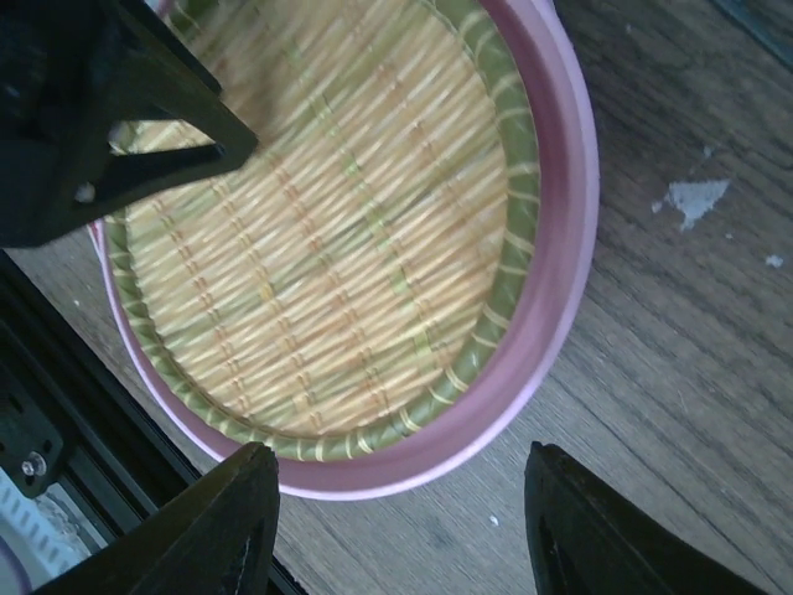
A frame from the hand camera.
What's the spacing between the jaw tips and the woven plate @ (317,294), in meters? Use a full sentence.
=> The woven plate @ (317,294) is located 0.093m from the end effector's fingertips.
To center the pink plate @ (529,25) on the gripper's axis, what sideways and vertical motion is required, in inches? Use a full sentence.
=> In the gripper's own frame, pointing the fingers straight at the pink plate @ (529,25) calls for a shift of 1.4in to the right and 3.3in up.
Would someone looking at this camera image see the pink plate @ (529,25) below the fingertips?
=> No.
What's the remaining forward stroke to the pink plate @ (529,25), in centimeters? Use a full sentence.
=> Ignoring sideways offset, the pink plate @ (529,25) is ahead of the fingertips along the gripper's pointing direction by 7.9cm.
